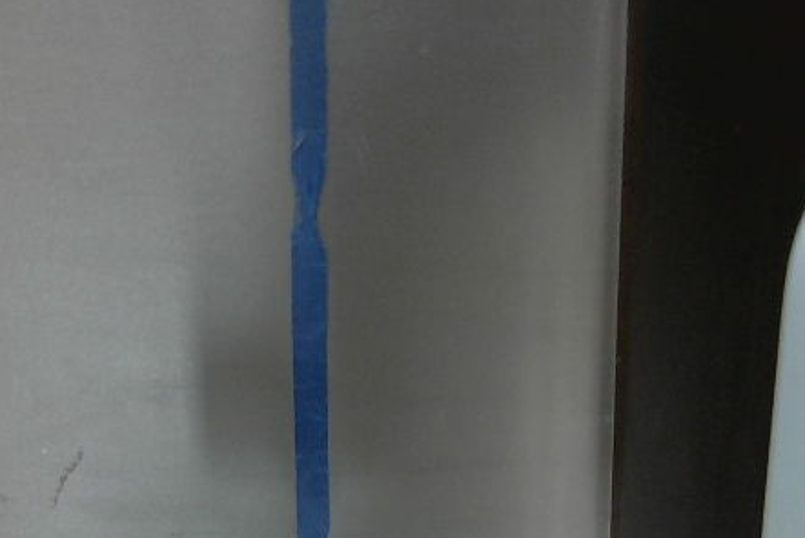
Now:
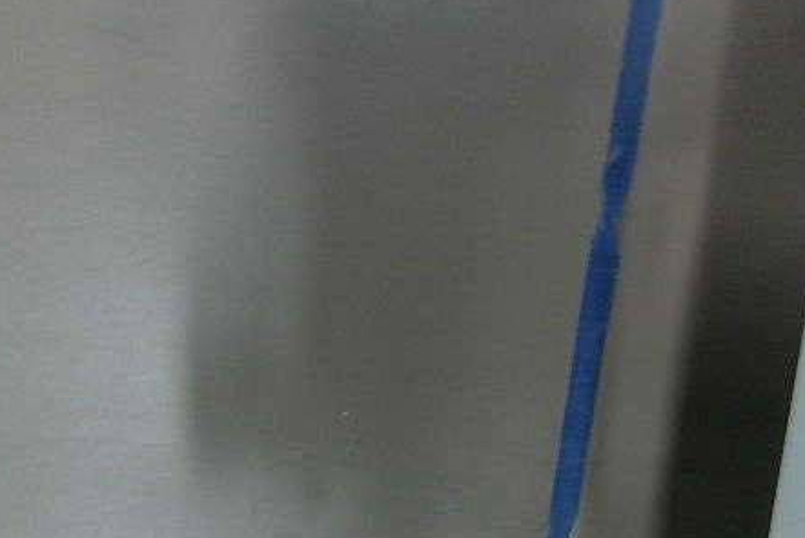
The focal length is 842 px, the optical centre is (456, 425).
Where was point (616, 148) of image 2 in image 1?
[300, 133]
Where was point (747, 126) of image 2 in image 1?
[449, 93]
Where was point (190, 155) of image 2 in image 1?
out of view
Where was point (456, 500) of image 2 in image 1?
[187, 527]
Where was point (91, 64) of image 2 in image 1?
out of view
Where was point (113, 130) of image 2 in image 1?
out of view
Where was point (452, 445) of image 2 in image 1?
[172, 471]
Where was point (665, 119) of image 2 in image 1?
[352, 96]
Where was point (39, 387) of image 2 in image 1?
out of view
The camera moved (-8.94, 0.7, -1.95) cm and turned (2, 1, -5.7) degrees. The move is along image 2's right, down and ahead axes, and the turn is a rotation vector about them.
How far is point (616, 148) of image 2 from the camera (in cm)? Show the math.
Match in image 1: (300, 133)
Lens distortion: small
With the camera's turn undone = (300, 133) rotated by (-2, -1, 5.7) degrees = (315, 150)
Shift in x = 315 − 616 = -301 px
Pixels from centre = 315 − 456 = -141 px
Depth = (focal length × move right − pixels from centre × move ahead) ÷ shift = (842 × (-8.94) − (-141) × (-1.95)) ÷ (-301) = (-7527.48 − 274.95) ÷ (-301) = -7802.43 ÷ (-301) = 25.9 cm
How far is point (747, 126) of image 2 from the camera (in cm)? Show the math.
Match in image 1: (449, 93)
Lens distortion: small
With the camera's turn undone = (449, 93) rotated by (-2, -1, 5.7) degrees = (466, 127)
Shift in x = 466 − 747 = -281 px
Pixels from centre = 466 − 456 = 10 px
Depth = (focal length × move right − pixels from centre × move ahead) ÷ shift = (842 × (-8.94) − 10 × (-1.95)) ÷ (-281) = (-7527.48 − (-19.5)) ÷ (-281) = -7507.98 ÷ (-281) = 26.7 cm
